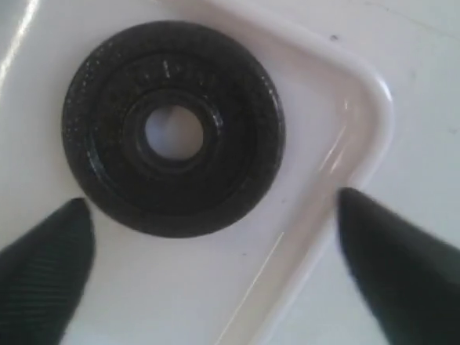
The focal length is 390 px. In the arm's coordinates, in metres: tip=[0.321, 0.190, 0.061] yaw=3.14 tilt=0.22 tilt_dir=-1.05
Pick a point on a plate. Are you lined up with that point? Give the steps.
Plate: at (233, 86)
Where the gripper would land: (215, 200)
Error right in the picture ≈ 0.006 m
Error up in the picture ≈ 0.047 m
Picture right, in the arm's axes = (cos(yaw), sin(yaw)) = (cos(3.14), sin(3.14)) = (-1.000, 0.002)
Picture up, in the arm's axes = (-sin(yaw), cos(yaw)) = (-0.002, -1.000)
Move = error right × picture right + error up × picture up = 0.006 × (-1.000, 0.002) + 0.047 × (-0.002, -1.000) = (-0.006, -0.047) m
Goal = tip + move = (0.321, 0.190) + (-0.006, -0.047) = (0.315, 0.143) m
Distance to move = √((-0.006)² + (-0.047)²) = 0.047 m
Lined up (within 0.02 m)? 0.047 ≥ 0.02, so no
